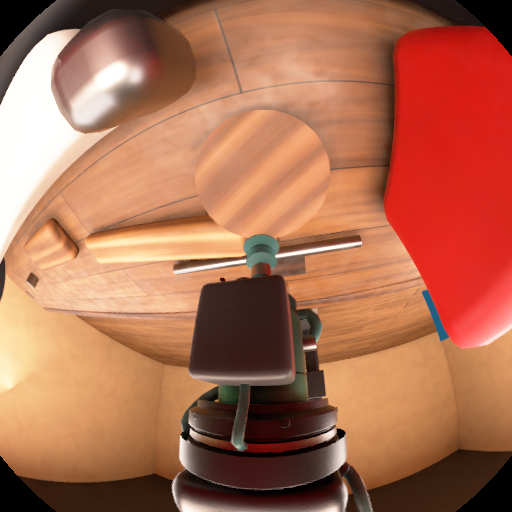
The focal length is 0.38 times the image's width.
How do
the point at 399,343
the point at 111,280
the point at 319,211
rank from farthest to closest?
the point at 399,343, the point at 111,280, the point at 319,211

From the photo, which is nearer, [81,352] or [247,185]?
[247,185]

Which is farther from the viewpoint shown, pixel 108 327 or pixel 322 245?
pixel 108 327

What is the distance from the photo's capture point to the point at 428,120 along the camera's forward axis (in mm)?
113

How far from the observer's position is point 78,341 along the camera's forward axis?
205.3 cm

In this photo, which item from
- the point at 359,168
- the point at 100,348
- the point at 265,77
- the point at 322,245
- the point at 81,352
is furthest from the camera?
the point at 100,348

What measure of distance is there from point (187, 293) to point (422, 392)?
189.71 inches

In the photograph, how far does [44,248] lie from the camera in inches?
13.10

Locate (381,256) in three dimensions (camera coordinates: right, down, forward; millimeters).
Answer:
(316, 1, 423)

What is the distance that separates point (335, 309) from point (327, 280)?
121.9cm

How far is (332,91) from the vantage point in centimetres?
18.3

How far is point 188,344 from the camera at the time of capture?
236.6 cm

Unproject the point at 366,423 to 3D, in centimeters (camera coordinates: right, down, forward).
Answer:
(210.3, 318.7, 231.5)

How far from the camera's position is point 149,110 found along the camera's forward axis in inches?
3.80

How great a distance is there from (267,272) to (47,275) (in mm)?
1067

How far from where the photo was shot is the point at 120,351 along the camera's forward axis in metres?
2.911

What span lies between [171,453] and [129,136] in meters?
5.408

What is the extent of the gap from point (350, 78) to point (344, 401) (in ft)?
14.194

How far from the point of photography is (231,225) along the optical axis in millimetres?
271

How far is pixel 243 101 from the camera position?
202mm

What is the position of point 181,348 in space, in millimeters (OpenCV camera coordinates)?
(-1122, 1394, 2576)

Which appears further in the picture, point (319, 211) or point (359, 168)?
point (319, 211)

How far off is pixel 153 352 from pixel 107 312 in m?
3.082
